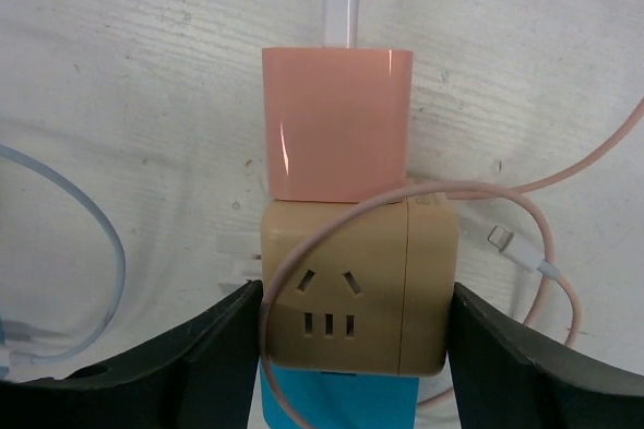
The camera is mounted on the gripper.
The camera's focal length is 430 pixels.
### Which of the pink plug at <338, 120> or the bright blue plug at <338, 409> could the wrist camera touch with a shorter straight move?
The pink plug.

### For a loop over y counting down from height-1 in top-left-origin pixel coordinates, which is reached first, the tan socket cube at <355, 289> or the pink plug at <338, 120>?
The tan socket cube.

